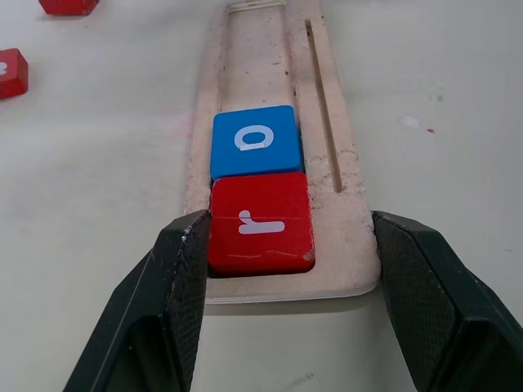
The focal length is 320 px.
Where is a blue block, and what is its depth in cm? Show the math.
Position in the image: (255, 140)
Edge pixels: (211, 146), (298, 137)
Size in pixels = sqrt((298 - 211)^2 + (146 - 137)^2) = 87 px
Physical size: about 3.1 cm
Depth = focal length * physical size / size in pixels = 320 * 3.1 / 87 = 11.4 cm
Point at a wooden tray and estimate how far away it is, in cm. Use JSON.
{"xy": [267, 57], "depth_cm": 15.3}
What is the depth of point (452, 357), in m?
0.062
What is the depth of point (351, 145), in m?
0.111
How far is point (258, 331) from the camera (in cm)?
8.9
